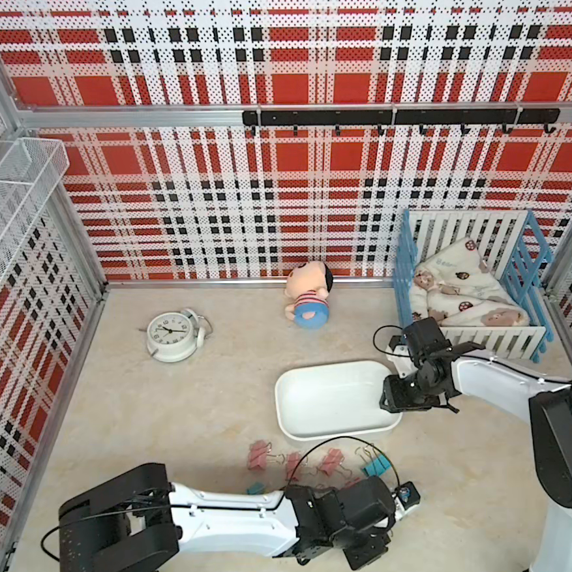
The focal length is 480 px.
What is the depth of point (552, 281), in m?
1.24
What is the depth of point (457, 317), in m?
1.09
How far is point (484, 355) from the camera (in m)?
0.70
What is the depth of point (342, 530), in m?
0.62
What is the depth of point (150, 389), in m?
1.07
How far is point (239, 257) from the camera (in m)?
1.25
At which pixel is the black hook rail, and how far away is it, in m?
(251, 119), 0.899 m
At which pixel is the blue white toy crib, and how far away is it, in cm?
(484, 277), 118.3 cm
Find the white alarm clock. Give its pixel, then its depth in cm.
(173, 337), 107.5 cm
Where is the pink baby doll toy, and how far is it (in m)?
(309, 283), 1.131 m
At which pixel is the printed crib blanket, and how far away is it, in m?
(456, 286), 1.191 m
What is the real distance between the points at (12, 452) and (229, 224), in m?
0.67
